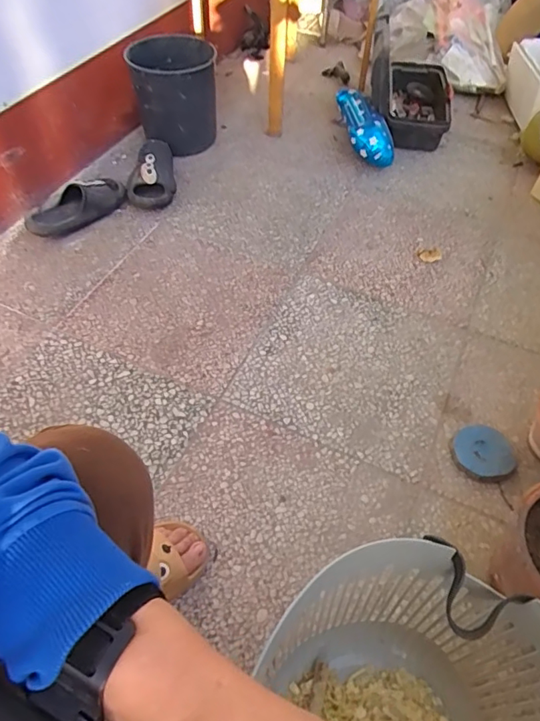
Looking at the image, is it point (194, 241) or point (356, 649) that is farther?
point (194, 241)

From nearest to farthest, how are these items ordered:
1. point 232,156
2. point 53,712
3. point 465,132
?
1. point 53,712
2. point 232,156
3. point 465,132

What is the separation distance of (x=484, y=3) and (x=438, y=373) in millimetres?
1710

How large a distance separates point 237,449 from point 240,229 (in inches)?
25.03

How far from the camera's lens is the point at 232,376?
3.364ft

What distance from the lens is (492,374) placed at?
1.038 meters

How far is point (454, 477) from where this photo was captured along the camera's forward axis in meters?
0.889

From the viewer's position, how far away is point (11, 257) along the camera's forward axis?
1219mm

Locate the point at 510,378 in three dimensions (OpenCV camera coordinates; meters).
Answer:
(0.501, 0.037, 1.039)

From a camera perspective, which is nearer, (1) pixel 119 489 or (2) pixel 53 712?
(2) pixel 53 712

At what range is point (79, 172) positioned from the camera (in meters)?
1.395

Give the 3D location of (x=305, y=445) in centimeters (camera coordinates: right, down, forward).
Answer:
(6.6, 15.7, 92.5)

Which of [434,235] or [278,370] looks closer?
[278,370]

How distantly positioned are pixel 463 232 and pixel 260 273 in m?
0.578

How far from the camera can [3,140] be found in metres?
1.158

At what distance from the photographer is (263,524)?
0.830 meters

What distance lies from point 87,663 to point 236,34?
2.312m

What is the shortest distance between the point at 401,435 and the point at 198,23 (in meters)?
1.796

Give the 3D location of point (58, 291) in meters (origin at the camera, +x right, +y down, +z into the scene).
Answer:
(-0.483, -0.156, 1.137)

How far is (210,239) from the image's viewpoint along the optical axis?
129.5 cm

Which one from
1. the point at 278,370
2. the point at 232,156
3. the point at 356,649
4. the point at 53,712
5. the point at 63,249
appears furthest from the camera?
the point at 232,156

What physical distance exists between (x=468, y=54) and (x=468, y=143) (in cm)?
40.4

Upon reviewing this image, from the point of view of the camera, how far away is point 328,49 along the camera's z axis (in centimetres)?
207.1
